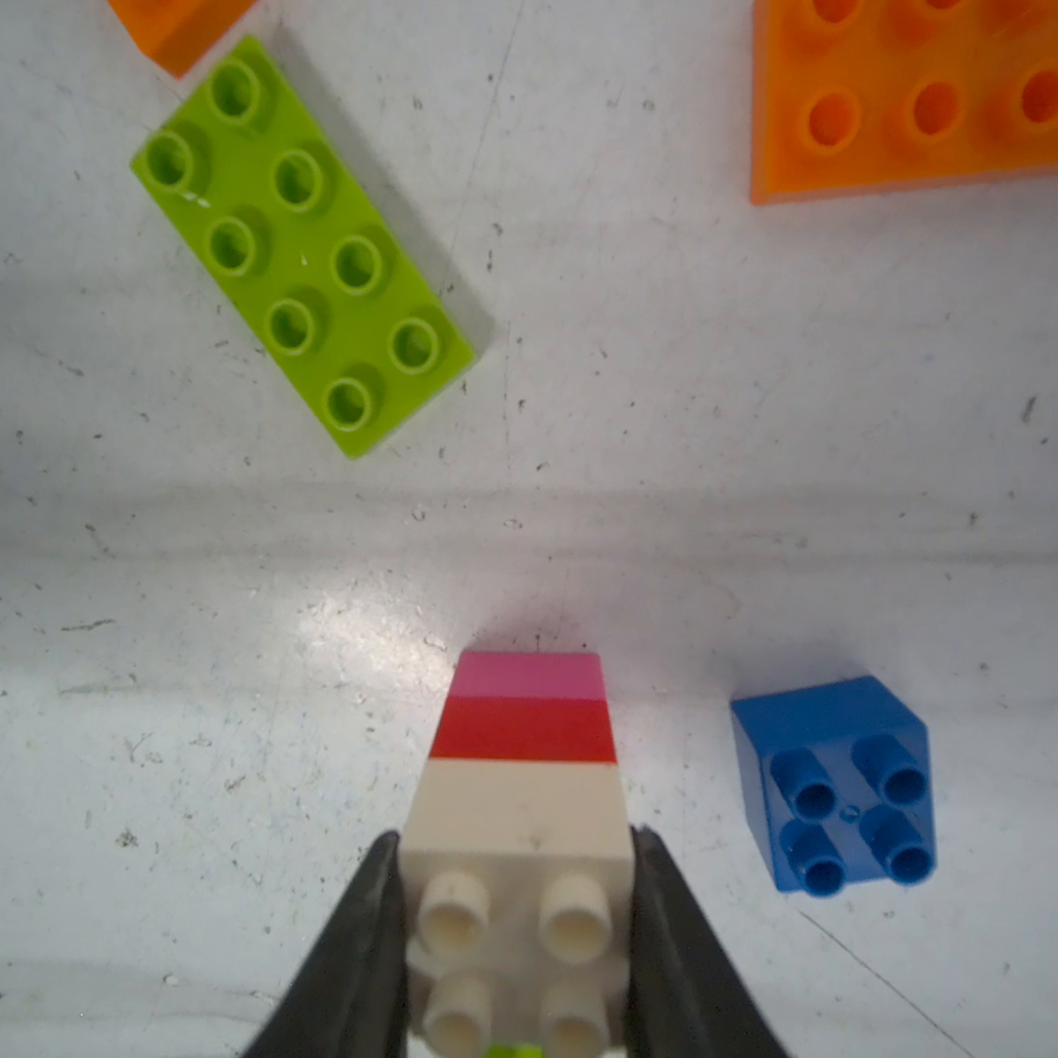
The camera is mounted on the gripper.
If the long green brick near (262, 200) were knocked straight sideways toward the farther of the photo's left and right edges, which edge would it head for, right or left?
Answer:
right
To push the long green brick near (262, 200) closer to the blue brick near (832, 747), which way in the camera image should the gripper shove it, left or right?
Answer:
right
